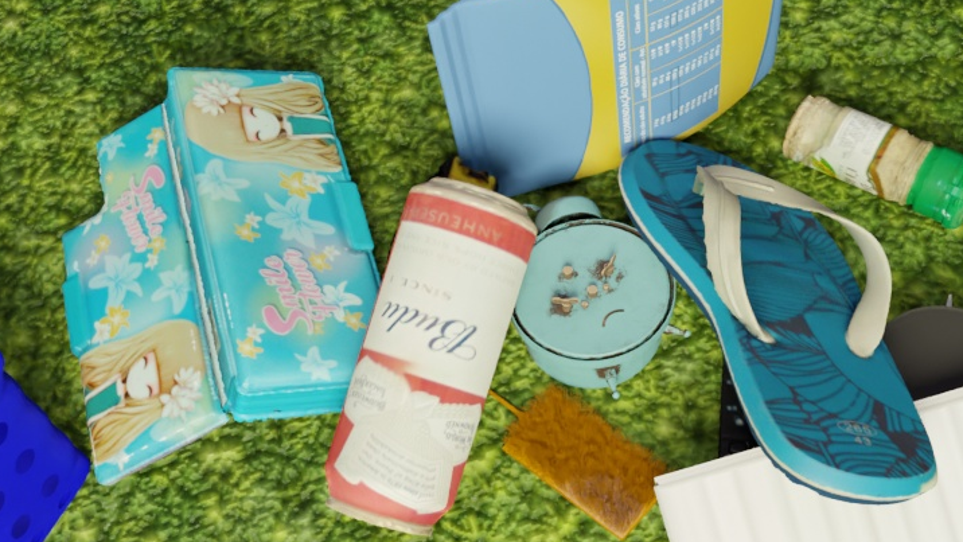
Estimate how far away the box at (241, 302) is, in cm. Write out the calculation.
Opposite edges: (175, 68), (172, 453)
True size across the line of sight ≈ 21.4 cm
Size in pixels = √((175 − 172)² + (453 − 68)²) = 385 px
Focal length ≈ 1230 px
Distance = focal length × true size / size in pixels = 1230 × 21.4 / 385 = 68.4 cm
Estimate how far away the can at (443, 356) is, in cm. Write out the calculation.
Opposite edges: (482, 186), (376, 525)
True size across the line of sight ≈ 17.6 cm
Size in pixels = √((482 − 376)² + (525 − 186)²) = 355 px
Distance = focal length × true size / size in pixels = 1230 × 17.6 / 355 = 61.0 cm
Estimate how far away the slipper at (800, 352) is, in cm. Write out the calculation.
Opposite edges: (681, 141), (885, 503)
True size across the line of sight ≈ 20.4 cm
Size in pixels = √((885 − 681)² + (503 − 141)²) = 416 px
Distance = focal length × true size / size in pixels = 1230 × 20.4 / 416 = 60.3 cm
